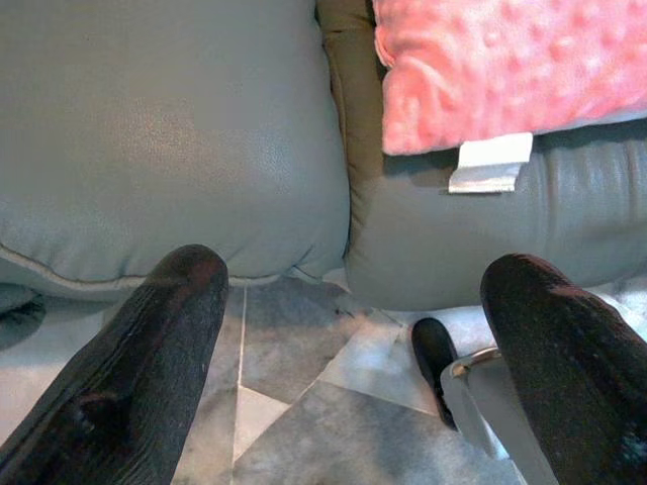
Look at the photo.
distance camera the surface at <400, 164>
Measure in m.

0.305 m

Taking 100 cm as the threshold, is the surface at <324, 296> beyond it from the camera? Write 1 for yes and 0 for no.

0

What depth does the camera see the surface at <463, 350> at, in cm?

69.9 cm

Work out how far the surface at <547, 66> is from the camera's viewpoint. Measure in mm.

244 mm

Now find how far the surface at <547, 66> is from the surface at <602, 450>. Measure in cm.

24.7 cm

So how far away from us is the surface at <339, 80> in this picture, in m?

0.330 m

